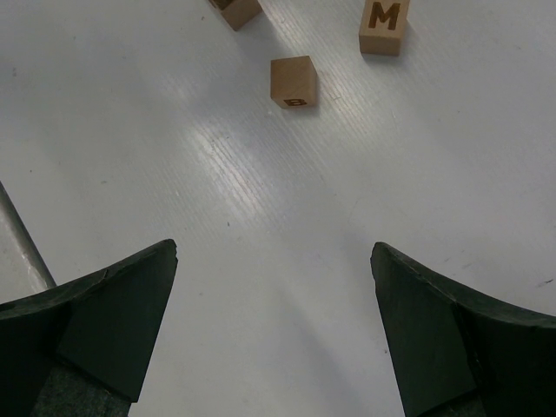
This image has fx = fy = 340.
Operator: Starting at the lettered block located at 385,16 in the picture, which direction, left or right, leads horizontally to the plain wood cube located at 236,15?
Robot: left
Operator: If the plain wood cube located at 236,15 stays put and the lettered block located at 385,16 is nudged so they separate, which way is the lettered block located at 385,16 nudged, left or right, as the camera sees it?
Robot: right
